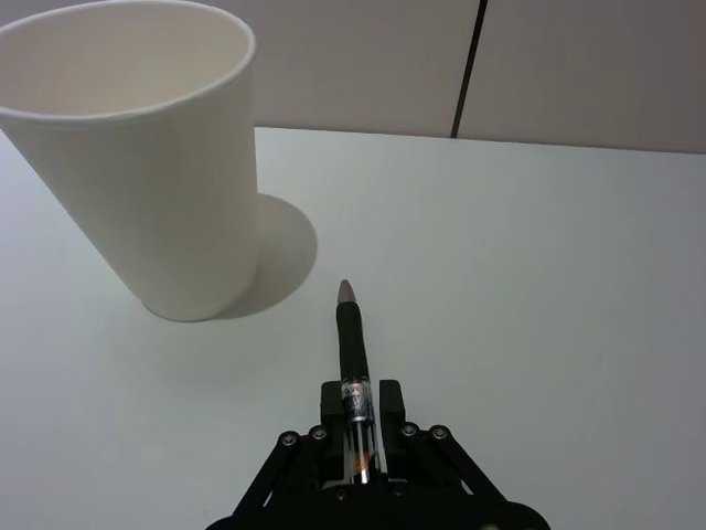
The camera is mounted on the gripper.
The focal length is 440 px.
Please determine whether pixel (137, 269) is closer to the camera than pixel (384, 180). (Y/N)
Answer:
Y
How much distance separates the camera from pixel (704, 241)? Roughly is fine.
Answer:
roughly 23 centimetres
How much distance separates the camera from pixel (264, 284)? Roughly is fine.
Answer:
roughly 23 centimetres
Please estimate how far pixel (384, 180) lies from pixel (137, 269). Roughly is fine.
Answer:
roughly 16 centimetres
Depth to pixel (430, 440), please. Roughly is fine.
Answer:
roughly 14 centimetres
What's the range from the camera to pixel (202, 82)? Roughly is fine.
Answer:
roughly 19 centimetres
What distance is pixel (287, 116) from the camera at? Roughly is fine.
Answer:
roughly 32 centimetres
